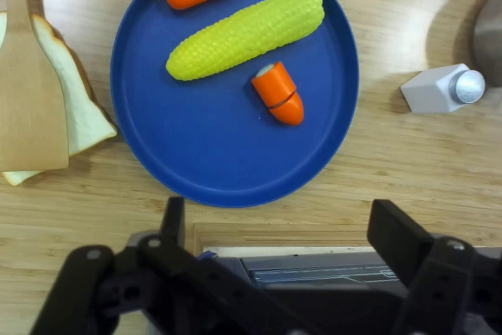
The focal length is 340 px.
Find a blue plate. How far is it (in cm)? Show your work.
Pixel: (231, 158)
Endpoints: (114, 103), (355, 103)
Size in pixels = 355 - 114 = 241 px
Actual size ~ 24.2 cm
Depth = focal length * actual size / size in pixels = 340 * 24.2 / 241 = 34.1 cm
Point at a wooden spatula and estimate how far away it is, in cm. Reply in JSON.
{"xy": [27, 127], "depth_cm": 28.3}
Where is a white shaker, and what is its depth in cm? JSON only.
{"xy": [446, 87], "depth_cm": 32.3}
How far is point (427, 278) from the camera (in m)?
0.092
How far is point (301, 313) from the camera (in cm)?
8.5
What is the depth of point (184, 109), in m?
0.338
